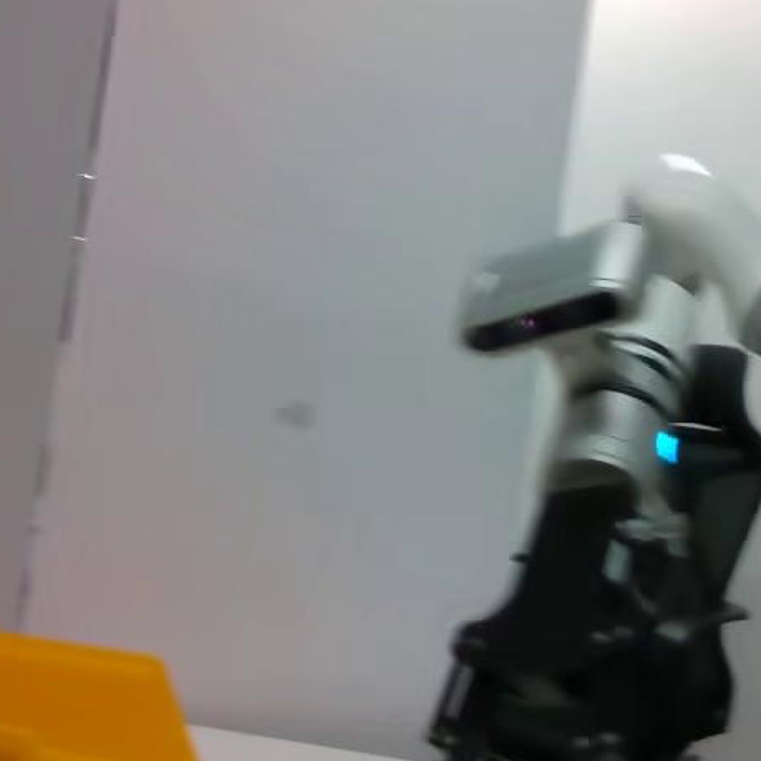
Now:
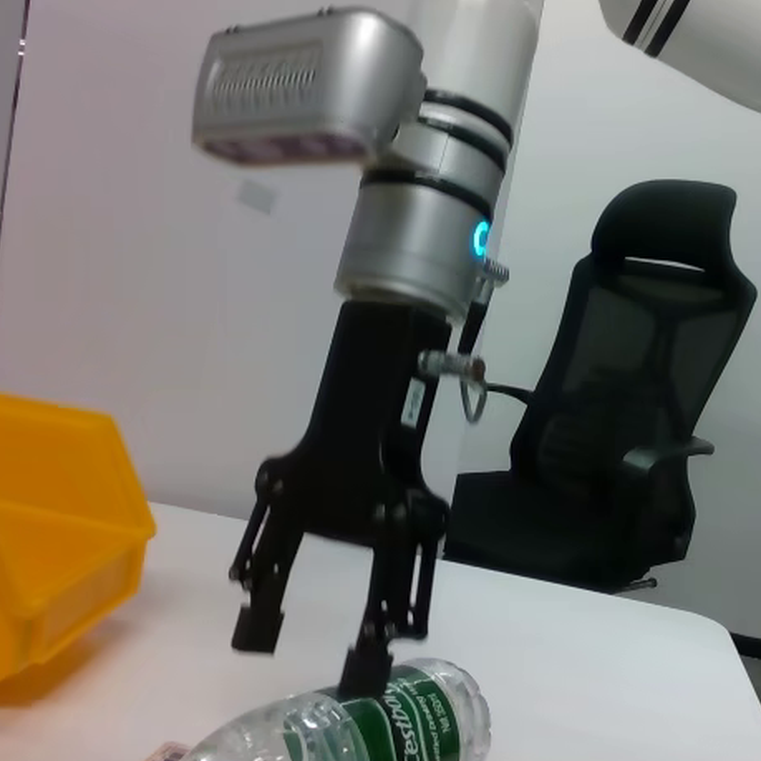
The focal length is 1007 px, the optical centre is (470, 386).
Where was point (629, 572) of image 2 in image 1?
[672, 751]
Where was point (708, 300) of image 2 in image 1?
[728, 460]
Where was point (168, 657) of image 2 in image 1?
out of view
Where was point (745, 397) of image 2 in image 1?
out of view
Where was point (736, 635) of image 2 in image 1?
out of view
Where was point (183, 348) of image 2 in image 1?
[221, 564]
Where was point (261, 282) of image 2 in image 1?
[297, 494]
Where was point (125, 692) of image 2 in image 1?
out of view
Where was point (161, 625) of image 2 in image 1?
out of view
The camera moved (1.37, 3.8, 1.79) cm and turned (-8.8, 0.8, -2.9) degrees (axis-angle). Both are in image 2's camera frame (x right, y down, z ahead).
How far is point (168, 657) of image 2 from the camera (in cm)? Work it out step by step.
Match in image 1: out of view, so can't triangulate
Depth by eye: about 55.2 cm
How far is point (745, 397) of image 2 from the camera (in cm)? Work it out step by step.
Match in image 1: out of view, so can't triangulate
Depth by eye: about 264.0 cm
